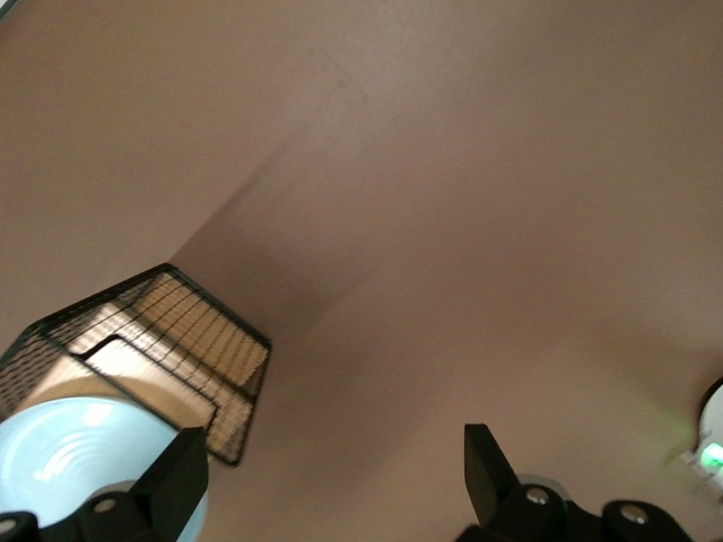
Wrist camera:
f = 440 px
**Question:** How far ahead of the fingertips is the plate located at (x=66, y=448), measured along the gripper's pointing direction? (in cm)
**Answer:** The plate located at (x=66, y=448) is 18.5cm ahead.

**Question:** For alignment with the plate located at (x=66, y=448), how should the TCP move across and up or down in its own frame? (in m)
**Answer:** The gripper should go 0.234m to the left and 0.108m down.

